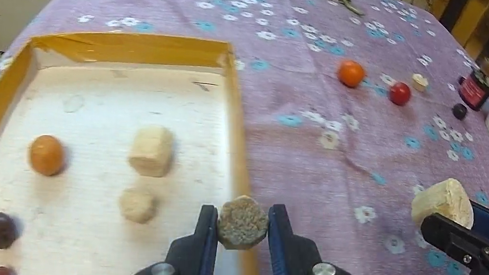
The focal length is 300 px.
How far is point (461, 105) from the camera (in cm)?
36.9
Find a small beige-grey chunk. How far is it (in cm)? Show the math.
Location: (244, 226)
Edge pixels: (243, 195), (243, 250)
Span in pixels = 250 − 195 = 55 px
True span ≈ 2.2 cm
Distance = focal length × true span / span in pixels = 300 × 2.2 / 55 = 12.0 cm
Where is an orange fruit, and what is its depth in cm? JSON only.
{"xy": [46, 154], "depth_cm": 19.2}
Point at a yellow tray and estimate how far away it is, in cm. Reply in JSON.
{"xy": [130, 43], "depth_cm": 28.3}
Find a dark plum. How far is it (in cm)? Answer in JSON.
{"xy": [1, 229], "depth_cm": 15.1}
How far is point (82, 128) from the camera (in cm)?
24.2
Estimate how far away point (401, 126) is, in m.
0.327
